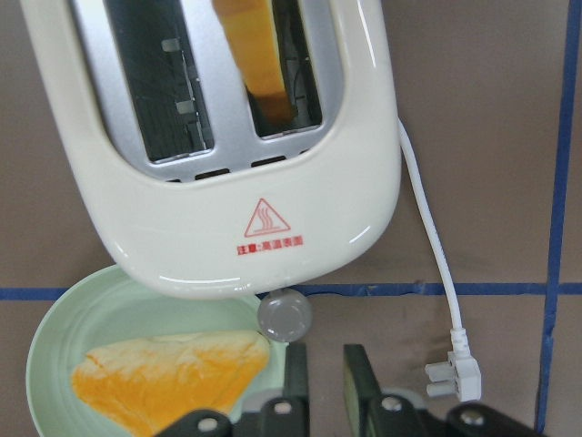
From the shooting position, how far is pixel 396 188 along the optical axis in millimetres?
167

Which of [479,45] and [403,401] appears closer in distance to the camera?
[403,401]

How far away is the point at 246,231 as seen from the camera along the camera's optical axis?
16.1 cm

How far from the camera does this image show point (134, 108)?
0.517 ft

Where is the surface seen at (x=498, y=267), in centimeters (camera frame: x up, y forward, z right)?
(-4.0, 33.0, 15.9)

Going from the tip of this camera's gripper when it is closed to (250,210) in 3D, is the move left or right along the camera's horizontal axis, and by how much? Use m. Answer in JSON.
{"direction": "left", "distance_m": 0.028}

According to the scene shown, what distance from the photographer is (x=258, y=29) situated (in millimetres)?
116

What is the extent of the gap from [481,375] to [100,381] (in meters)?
0.29

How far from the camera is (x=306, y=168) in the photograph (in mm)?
159

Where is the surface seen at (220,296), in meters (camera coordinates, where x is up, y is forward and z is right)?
(-0.032, 0.170, -0.031)

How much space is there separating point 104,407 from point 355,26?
0.984ft

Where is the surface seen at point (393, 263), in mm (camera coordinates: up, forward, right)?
(-37, 327, 75)

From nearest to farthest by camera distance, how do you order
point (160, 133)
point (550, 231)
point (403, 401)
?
point (403, 401) < point (160, 133) < point (550, 231)

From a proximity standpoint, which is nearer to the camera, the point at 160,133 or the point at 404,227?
the point at 160,133

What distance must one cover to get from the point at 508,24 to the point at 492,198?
0.417 ft

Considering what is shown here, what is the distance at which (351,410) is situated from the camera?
14.8 cm

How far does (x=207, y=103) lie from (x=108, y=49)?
0.04 metres

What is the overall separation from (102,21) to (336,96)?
3.51 inches

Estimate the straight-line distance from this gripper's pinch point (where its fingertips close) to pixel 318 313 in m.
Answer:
0.17

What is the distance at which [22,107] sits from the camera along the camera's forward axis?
301 mm

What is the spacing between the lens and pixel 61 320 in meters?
0.31

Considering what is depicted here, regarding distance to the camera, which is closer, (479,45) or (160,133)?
(160,133)

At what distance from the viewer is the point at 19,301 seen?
32.1 cm

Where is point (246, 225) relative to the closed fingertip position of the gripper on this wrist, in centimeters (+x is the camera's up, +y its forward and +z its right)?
(5.6, 0.1, -3.0)

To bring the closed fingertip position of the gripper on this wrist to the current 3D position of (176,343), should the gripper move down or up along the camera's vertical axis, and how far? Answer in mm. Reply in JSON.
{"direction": "down", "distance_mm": 32}

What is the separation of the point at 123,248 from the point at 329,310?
7.99 inches

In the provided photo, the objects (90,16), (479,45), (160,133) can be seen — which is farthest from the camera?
(479,45)
